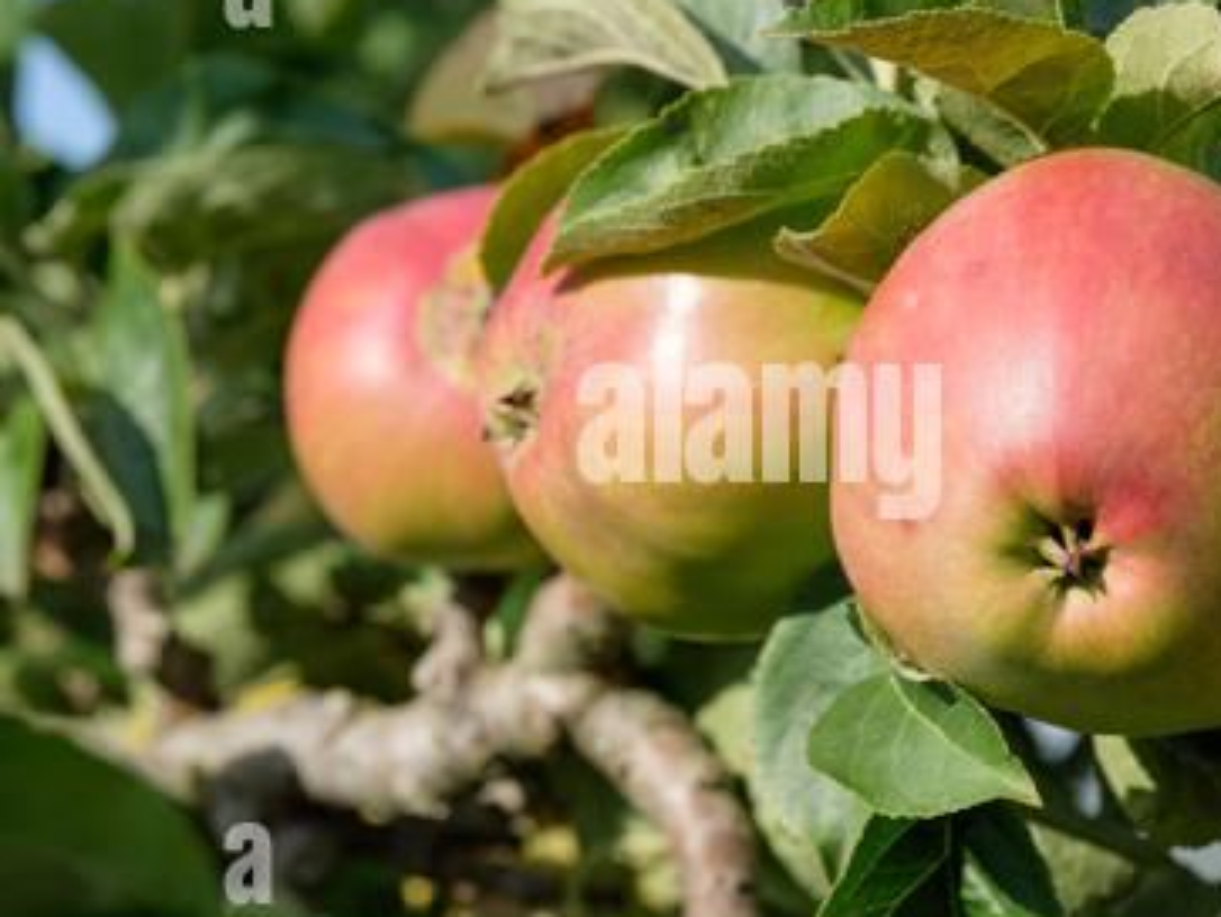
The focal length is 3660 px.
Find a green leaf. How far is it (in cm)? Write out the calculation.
Location: (733, 163)
Opposite edges: (561, 227), (912, 106)
Span in pixels = √((912 − 561)² + (227 − 106)²) = 371 px
True span ≈ 5.6 cm
Depth = focal length × true span / span in pixels = 3660 × 5.6 / 371 = 55.2 cm
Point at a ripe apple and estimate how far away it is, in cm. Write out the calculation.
Location: (1131, 453)
Opposite edges: (1104, 150), (1151, 729)
Span in pixels = √((1151 − 1104)² + (729 − 150)²) = 581 px
True span ≈ 8.0 cm
Depth = focal length × true span / span in pixels = 3660 × 8.0 / 581 = 50.4 cm
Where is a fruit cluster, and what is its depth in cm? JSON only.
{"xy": [1037, 433], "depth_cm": 49.6}
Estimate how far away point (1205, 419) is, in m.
0.50
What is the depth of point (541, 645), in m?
0.70
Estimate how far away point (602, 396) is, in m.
0.56
